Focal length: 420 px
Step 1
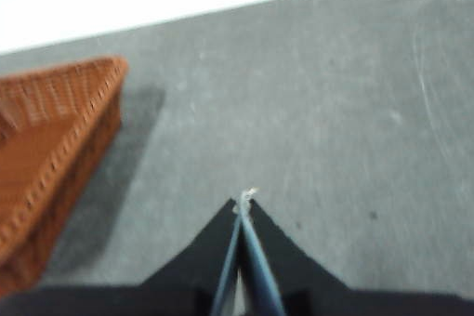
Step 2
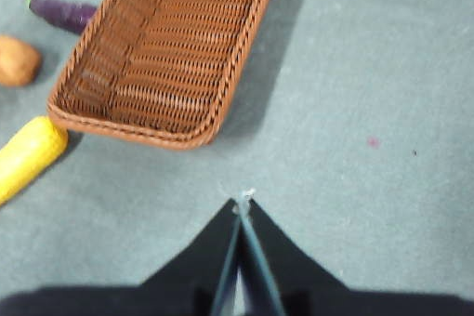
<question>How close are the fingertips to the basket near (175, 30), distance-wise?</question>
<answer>41.5 cm</answer>
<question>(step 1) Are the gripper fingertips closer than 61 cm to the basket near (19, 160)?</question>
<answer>yes</answer>
